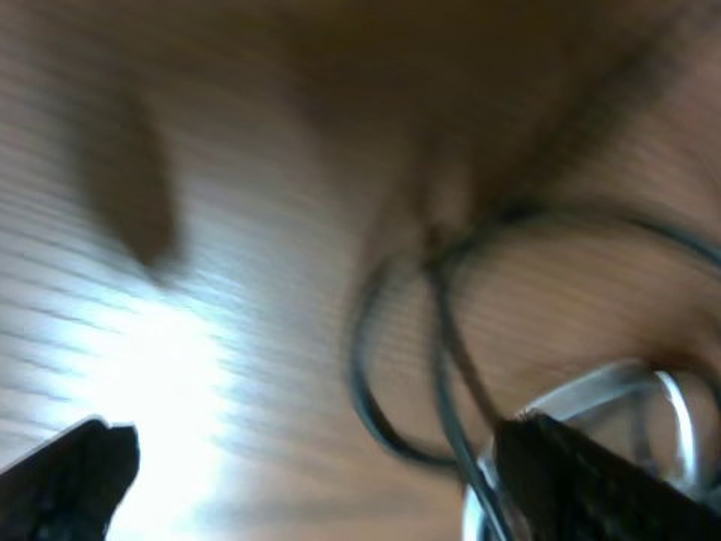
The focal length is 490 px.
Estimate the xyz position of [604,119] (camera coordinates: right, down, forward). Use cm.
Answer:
(6.2, -3.9, 13.1)

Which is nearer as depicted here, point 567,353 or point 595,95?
point 595,95

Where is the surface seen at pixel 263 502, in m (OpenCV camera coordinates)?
(-0.032, 0.076, 0.158)

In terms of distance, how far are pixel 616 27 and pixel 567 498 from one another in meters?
0.107

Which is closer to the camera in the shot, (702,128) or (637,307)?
(702,128)

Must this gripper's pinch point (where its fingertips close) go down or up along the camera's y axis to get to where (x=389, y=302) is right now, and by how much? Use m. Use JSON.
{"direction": "up", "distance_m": 0.025}

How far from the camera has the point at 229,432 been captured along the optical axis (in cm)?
14.3

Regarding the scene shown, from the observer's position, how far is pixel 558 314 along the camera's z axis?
154 mm

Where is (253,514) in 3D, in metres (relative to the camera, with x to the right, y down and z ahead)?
(-0.036, 0.081, 0.159)

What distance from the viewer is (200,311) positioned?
4.92 inches

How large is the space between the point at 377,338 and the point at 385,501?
2.63 inches

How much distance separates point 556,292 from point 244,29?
11.2 centimetres

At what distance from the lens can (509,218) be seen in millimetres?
136

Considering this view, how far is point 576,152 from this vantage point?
5.22 inches

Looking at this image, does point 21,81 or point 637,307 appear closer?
point 21,81

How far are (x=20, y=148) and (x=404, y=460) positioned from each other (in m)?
0.142

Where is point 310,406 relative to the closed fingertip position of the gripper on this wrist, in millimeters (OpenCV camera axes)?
(-6, 7, 51)

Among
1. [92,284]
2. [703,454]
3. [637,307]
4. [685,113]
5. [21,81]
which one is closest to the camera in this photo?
[21,81]

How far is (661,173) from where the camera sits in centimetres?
14.2

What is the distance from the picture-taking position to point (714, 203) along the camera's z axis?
5.93 inches

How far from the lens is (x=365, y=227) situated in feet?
0.416

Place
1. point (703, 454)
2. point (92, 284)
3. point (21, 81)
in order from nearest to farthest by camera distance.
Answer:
point (21, 81)
point (92, 284)
point (703, 454)

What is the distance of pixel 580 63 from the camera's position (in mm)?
123

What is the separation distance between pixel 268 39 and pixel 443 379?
0.107 meters

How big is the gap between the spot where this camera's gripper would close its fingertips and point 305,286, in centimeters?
4.6

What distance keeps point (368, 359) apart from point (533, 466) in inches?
2.48

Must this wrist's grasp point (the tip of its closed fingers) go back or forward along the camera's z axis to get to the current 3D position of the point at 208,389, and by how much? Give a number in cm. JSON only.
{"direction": "forward", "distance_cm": 4.0}
